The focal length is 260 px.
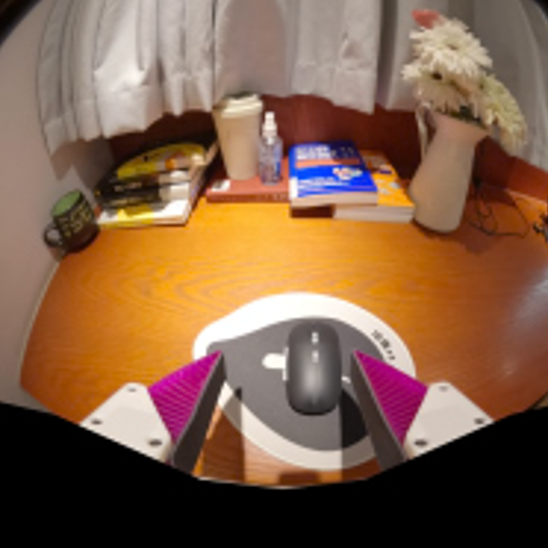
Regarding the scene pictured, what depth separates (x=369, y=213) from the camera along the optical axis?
0.417 meters

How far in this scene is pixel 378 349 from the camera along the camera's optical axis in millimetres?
284

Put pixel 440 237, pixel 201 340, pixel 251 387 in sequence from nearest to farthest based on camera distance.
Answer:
pixel 251 387 → pixel 201 340 → pixel 440 237

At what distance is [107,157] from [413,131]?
30.74 inches

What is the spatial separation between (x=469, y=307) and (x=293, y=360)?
0.282 metres

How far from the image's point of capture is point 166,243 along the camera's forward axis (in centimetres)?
41.6

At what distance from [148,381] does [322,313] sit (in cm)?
23.6

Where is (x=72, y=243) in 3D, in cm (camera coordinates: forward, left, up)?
(38.6, 39.9, 5.1)

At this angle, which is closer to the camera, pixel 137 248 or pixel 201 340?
pixel 201 340

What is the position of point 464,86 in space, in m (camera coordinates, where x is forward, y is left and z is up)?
(0.186, -0.243, 0.234)

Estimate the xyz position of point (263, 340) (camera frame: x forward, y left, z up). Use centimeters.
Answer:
(30.2, 1.3, -7.9)

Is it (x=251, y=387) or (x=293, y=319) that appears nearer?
(x=251, y=387)

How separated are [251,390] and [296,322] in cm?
10.0

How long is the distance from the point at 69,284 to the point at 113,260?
111mm

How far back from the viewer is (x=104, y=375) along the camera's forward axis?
0.879 feet

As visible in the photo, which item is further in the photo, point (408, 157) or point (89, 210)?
point (408, 157)

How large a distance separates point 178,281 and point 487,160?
0.821 metres

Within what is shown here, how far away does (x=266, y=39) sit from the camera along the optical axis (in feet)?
0.933

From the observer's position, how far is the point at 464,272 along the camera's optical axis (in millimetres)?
347

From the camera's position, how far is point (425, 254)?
37.4 centimetres

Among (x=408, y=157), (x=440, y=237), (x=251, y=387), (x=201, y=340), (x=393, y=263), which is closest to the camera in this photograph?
(x=251, y=387)

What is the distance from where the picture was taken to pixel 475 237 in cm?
39.7

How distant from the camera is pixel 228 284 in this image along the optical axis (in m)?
0.358
